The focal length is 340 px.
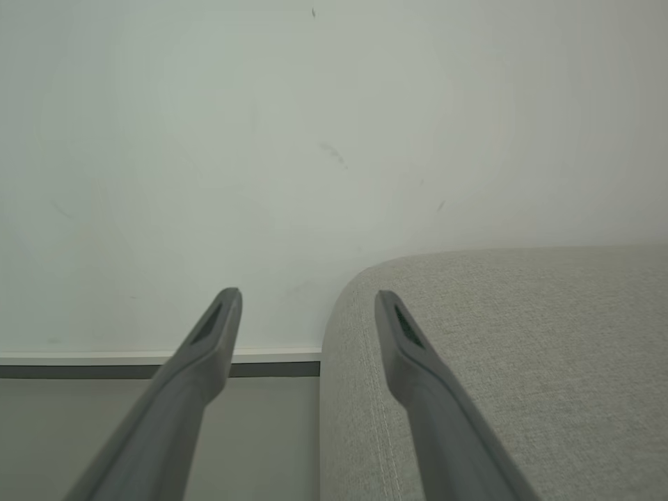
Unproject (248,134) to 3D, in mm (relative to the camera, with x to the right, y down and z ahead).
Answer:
(-118, -157, 468)

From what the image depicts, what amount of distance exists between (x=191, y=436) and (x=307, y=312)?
54.1 cm

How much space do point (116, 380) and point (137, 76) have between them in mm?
561

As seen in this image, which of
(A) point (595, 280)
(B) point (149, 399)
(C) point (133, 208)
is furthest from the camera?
(C) point (133, 208)

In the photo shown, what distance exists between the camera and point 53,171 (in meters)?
0.47

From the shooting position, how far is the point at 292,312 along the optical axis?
0.60 metres

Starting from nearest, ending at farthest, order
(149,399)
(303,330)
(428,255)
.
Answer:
(149,399) → (428,255) → (303,330)

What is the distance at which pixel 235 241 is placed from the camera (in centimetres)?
53.6

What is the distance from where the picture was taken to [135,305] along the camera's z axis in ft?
1.90

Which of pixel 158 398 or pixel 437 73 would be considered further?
pixel 437 73

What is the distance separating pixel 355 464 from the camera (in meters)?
0.22

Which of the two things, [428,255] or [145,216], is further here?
[145,216]

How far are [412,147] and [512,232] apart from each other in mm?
216

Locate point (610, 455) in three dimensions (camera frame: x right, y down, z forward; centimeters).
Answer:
(14.3, 10.5, 17.0)

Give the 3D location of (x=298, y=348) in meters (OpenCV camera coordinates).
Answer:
(-0.070, 0.190, 0.641)

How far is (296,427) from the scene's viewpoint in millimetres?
556

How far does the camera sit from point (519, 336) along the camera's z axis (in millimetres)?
254

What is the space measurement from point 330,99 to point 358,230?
0.19 m

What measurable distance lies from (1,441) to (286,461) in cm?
50.2

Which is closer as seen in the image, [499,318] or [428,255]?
[499,318]

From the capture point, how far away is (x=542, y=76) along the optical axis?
1.490 ft

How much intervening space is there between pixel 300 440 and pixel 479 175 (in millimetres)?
496

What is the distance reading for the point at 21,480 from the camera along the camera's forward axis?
0.45 metres
